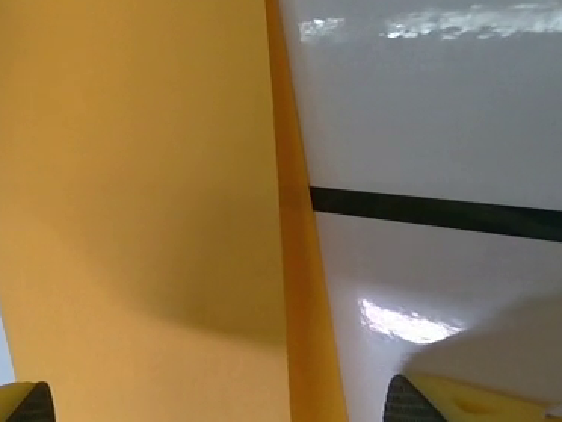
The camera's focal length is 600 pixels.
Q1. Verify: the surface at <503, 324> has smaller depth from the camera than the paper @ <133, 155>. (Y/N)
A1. Y

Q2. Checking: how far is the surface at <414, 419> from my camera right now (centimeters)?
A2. Depth: 8.4 centimeters.

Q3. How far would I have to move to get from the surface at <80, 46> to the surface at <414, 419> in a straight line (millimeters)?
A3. The distance is about 87 millimeters.

